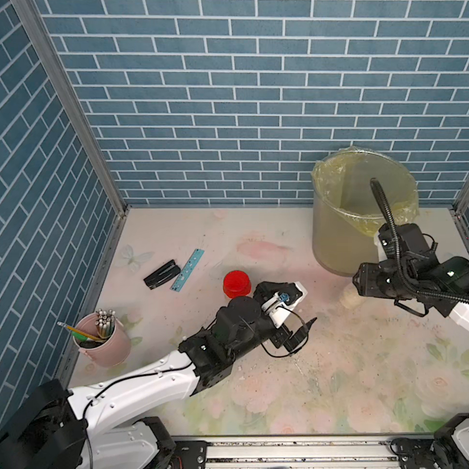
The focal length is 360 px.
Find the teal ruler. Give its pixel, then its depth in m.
(189, 267), 1.074 m
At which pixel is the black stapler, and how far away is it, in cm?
(167, 271), 103.0 cm
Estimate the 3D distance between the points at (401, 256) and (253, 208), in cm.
75.7
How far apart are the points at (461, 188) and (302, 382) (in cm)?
85.0
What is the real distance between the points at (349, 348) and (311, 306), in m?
0.15
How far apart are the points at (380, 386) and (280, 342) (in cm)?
33.1
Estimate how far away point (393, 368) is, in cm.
88.4
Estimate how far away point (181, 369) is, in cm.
55.0
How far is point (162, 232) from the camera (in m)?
1.16
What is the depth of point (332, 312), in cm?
97.8
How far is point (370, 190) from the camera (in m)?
0.62
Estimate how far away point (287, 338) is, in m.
0.68
